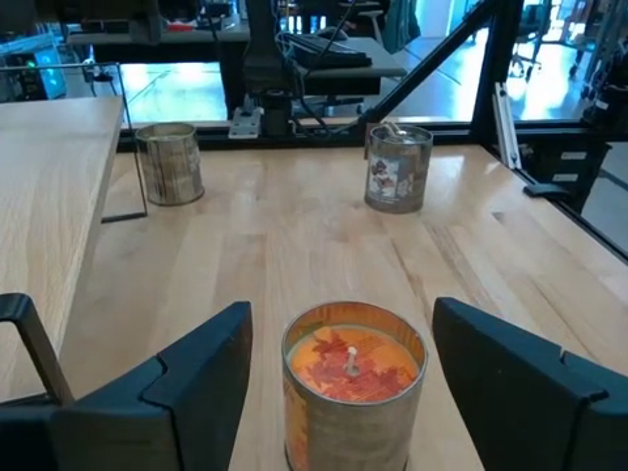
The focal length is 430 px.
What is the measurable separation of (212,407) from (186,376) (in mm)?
11

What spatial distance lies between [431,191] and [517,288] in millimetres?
221

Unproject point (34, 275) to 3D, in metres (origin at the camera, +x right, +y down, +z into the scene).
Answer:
(-0.123, 0.018, 0.181)

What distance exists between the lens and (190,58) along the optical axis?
100.3 cm

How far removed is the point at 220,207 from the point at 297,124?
28.6 centimetres

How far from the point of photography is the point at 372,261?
45.5 cm

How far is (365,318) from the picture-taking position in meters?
0.253

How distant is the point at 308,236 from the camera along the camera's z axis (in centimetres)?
49.7

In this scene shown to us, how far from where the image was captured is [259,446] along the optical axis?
0.891 feet

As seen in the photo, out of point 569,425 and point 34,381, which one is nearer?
point 569,425

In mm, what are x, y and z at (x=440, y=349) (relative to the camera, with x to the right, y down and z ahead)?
(30, 28, 102)

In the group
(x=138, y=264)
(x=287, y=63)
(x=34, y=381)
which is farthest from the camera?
(x=287, y=63)

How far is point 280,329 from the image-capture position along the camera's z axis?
0.365 m

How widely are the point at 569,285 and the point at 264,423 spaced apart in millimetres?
330

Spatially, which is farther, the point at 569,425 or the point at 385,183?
the point at 385,183

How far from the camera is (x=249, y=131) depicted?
75.9cm

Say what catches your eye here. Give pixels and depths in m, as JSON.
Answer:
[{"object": "orange candle tin", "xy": [352, 373], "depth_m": 0.230}]

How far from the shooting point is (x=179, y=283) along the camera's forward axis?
41.6cm
